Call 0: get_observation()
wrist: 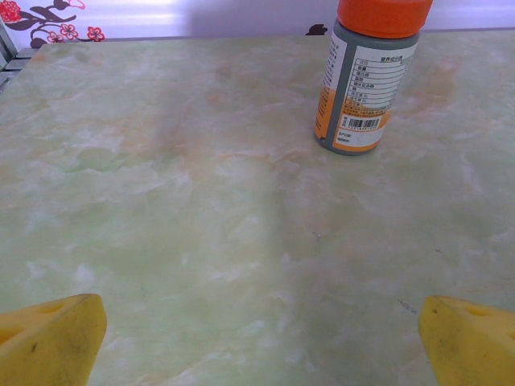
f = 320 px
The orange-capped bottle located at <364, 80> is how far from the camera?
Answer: About 7.8in.
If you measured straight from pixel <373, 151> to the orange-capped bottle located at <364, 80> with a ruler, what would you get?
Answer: About 2.7in.
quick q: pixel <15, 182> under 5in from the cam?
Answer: No.
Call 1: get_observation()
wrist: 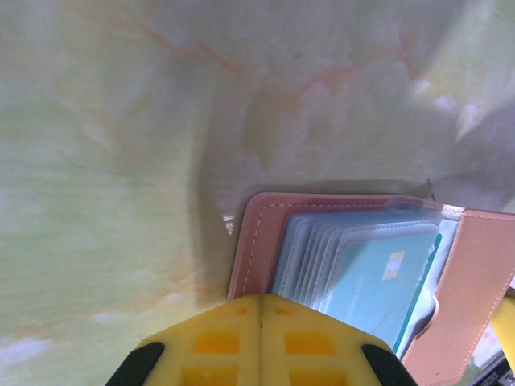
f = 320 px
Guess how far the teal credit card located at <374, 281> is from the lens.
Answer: About 4.0in.
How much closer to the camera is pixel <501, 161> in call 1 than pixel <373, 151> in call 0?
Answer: 3.1in.
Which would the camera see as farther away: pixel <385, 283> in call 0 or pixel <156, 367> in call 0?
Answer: Pixel <385, 283> in call 0.
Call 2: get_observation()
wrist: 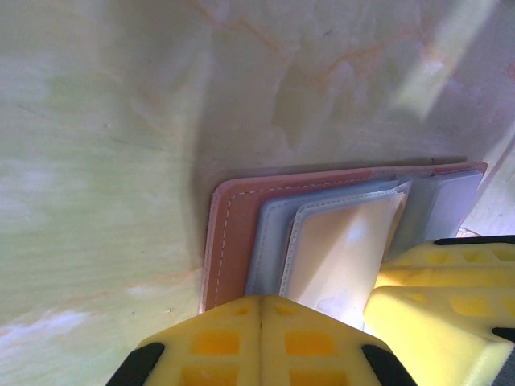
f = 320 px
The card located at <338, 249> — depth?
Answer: About 4.0in.
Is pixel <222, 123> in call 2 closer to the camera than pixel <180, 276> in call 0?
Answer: Yes.
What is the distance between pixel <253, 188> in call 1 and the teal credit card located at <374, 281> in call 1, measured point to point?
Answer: About 2.1in.
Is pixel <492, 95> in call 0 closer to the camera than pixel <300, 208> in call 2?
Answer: No.
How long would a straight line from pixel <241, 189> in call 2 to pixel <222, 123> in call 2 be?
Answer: About 0.7in.
